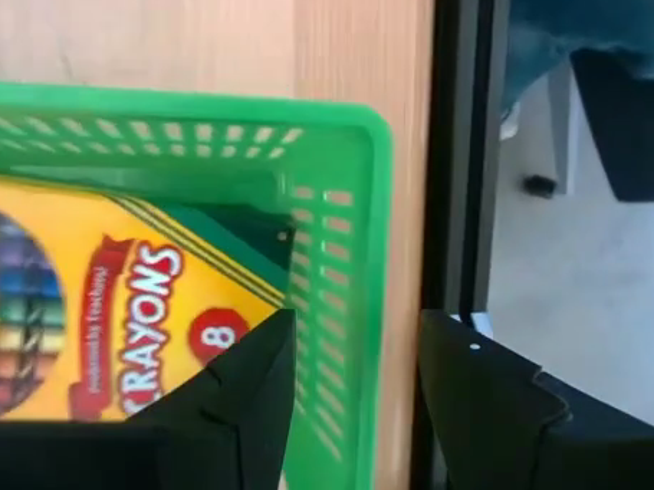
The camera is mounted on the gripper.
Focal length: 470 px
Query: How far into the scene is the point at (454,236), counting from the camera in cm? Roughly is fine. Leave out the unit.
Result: 18
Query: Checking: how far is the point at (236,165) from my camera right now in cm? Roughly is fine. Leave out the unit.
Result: 14
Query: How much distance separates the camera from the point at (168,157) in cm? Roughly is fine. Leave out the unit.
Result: 13
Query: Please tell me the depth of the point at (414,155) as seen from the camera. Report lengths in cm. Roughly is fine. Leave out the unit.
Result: 17
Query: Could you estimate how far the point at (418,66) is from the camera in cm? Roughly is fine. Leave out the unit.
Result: 17
